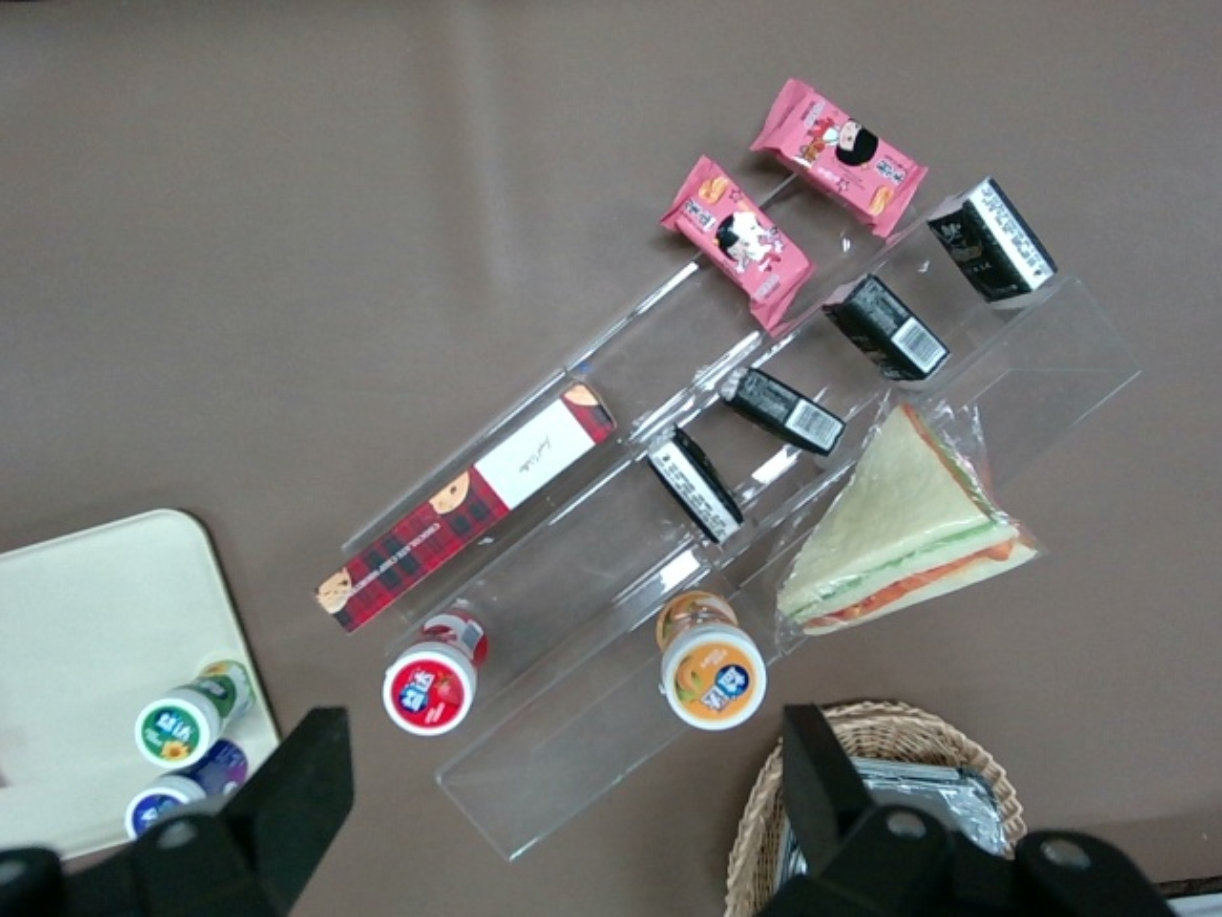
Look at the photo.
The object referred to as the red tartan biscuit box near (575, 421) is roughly 236mm long.
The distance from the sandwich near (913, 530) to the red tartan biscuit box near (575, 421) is 224mm.
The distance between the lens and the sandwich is 384mm.
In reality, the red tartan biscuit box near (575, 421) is 39mm wide.
